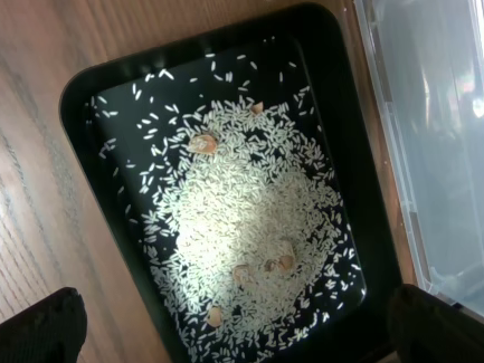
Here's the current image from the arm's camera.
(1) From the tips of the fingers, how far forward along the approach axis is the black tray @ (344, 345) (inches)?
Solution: 6.0 inches
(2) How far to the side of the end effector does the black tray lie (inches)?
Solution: 3.9 inches to the right
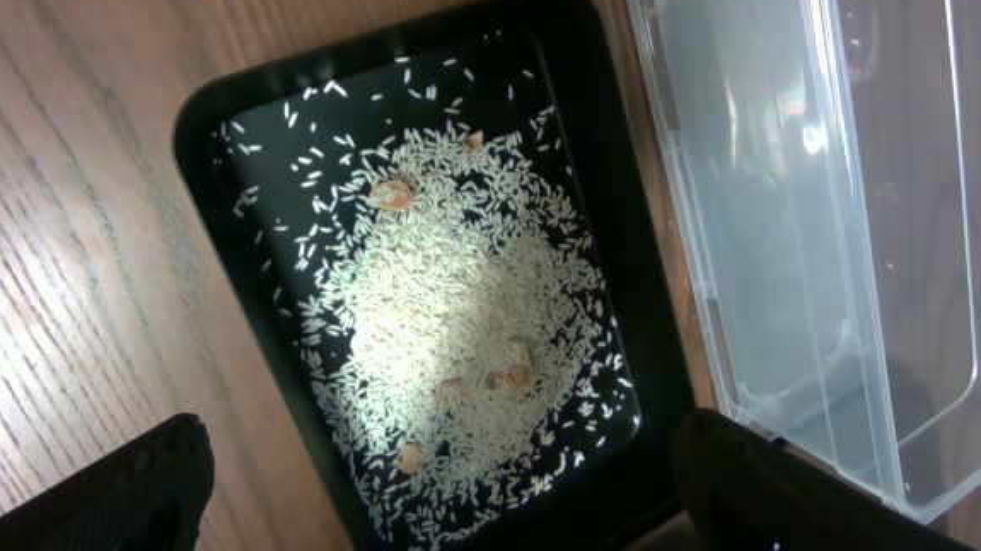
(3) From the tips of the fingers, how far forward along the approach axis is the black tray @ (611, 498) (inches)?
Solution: 6.1 inches
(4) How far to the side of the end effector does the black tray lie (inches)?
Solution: 4.0 inches to the right
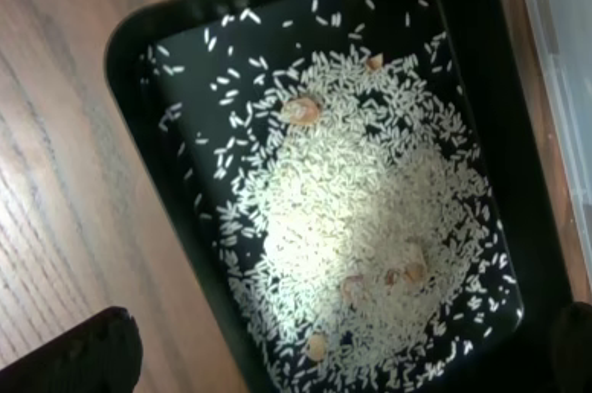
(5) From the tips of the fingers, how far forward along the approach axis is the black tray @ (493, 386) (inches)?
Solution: 6.0 inches
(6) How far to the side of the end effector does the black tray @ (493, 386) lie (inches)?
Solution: 3.9 inches to the right
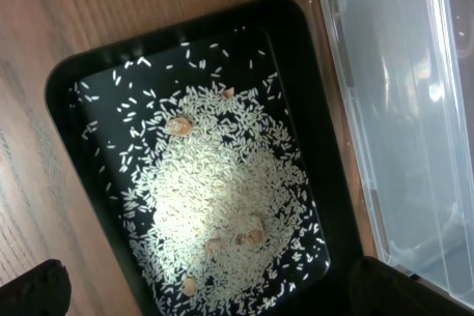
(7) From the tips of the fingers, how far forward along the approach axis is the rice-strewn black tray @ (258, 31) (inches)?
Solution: 8.8 inches
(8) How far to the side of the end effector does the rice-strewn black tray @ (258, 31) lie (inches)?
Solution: 1.7 inches to the right
